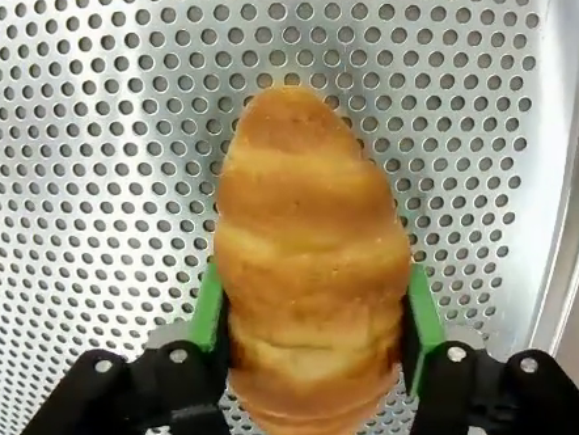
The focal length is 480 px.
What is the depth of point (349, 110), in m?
0.145
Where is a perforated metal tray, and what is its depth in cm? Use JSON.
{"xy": [87, 36], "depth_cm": 13.4}
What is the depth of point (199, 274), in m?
0.164
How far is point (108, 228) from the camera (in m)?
0.156
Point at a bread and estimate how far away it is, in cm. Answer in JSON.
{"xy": [311, 245], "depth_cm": 11.2}
